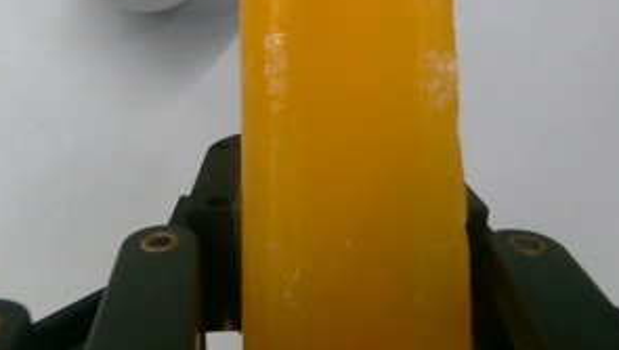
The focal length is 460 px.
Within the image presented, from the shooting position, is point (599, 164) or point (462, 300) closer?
point (462, 300)

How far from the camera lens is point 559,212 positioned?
0.23 m

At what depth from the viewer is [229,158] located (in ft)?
0.35

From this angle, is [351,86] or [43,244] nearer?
[351,86]

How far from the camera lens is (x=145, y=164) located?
229 mm

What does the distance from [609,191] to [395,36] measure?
0.669 ft

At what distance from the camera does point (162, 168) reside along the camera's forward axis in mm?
229

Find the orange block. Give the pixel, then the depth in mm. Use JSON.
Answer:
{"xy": [349, 185], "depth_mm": 72}

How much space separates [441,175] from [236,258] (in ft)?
0.13

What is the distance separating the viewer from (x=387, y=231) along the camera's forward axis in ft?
0.24

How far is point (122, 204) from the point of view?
22.5 centimetres

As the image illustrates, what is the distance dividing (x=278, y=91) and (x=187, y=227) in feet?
0.10

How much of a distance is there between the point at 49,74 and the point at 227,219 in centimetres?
20.8

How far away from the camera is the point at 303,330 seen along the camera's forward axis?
6.9cm

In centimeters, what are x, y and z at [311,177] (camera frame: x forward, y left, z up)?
(7.2, 0.0, 0.0)

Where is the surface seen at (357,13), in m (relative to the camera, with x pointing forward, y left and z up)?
(0.076, -0.008, 0.027)

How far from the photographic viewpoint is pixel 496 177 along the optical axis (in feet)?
0.75
